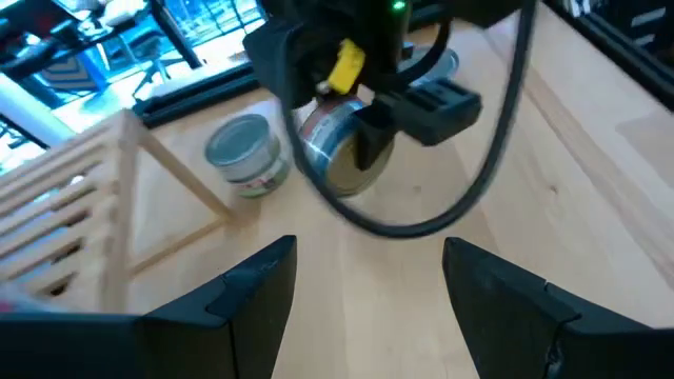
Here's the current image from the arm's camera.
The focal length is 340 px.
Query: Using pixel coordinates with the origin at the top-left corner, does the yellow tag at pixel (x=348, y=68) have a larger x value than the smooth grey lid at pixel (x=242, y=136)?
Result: yes
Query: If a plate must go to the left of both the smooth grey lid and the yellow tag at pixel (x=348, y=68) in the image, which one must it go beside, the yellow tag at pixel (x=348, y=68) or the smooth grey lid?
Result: the smooth grey lid
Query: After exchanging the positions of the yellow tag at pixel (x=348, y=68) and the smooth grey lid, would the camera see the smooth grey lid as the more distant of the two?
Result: no
